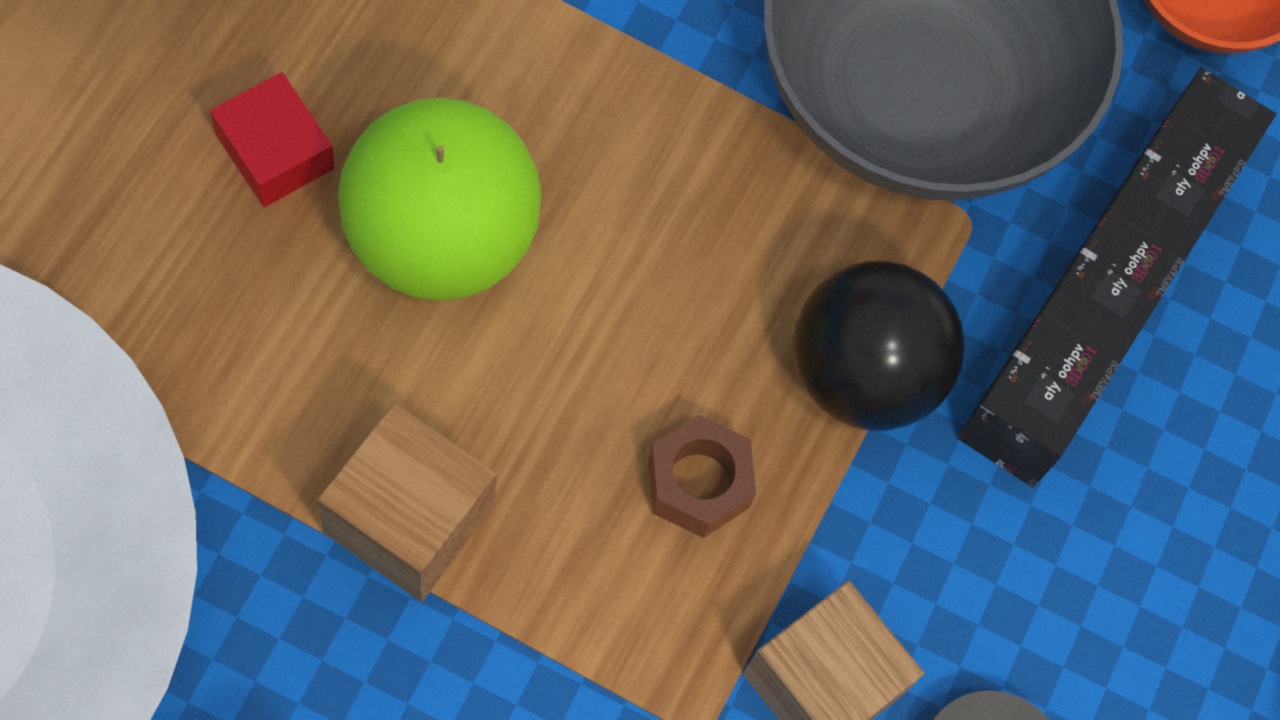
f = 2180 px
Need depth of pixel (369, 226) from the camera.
Approximately 82.8 centimetres.
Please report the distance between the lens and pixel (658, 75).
The camera is 92.4 centimetres from pixel (658, 75).
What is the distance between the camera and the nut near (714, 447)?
Roughly 85.6 centimetres from the viewpoint.
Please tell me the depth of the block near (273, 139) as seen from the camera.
Its depth is about 87.4 centimetres.
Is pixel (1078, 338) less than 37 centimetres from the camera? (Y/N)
N
